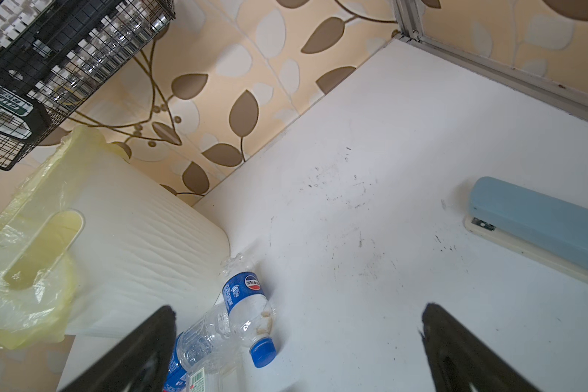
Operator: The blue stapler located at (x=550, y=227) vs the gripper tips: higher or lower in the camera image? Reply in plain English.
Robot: In the camera image, the blue stapler located at (x=550, y=227) appears higher than the gripper tips.
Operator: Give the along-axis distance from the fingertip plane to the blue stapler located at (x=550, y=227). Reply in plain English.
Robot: 10.4 cm.
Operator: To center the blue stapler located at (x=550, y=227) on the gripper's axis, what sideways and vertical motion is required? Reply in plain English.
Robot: It's 20.5 cm to the right and 3.5 cm down in the gripper's frame.
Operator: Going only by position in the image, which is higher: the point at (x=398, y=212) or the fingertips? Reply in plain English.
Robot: In the image, the point at (x=398, y=212) appears higher than the fingertips.
